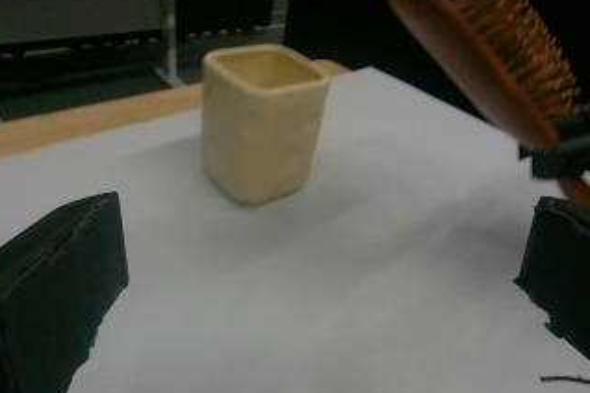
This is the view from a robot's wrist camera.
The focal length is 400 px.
Check the length of the cup. Report lengths in centimetres. Tell me briefly. Somewhere around 13.7cm.
How broad is the cup in centimetres? Answer in a sentence. That'd be about 9.8cm.
